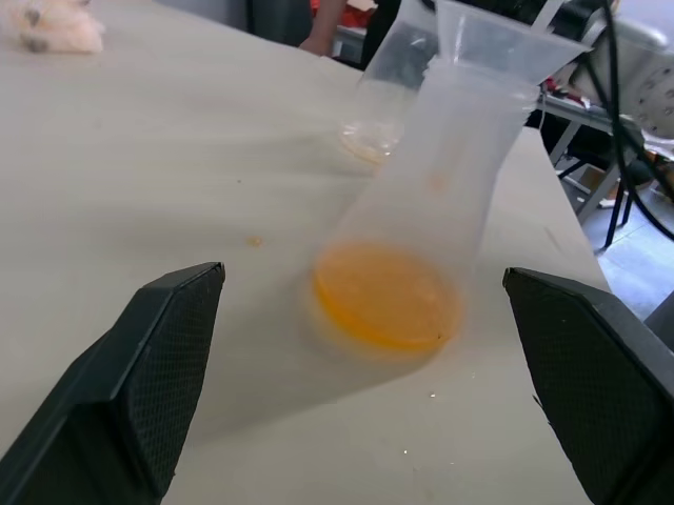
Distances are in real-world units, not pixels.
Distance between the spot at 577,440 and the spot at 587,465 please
~0.4 centimetres
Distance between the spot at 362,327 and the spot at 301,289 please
~4.0 centimetres
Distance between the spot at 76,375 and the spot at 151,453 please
~1.7 centimetres
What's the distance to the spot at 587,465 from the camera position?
~7.0 centimetres
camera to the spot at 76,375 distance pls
~5.9 centimetres
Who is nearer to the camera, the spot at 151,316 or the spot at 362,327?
The spot at 151,316
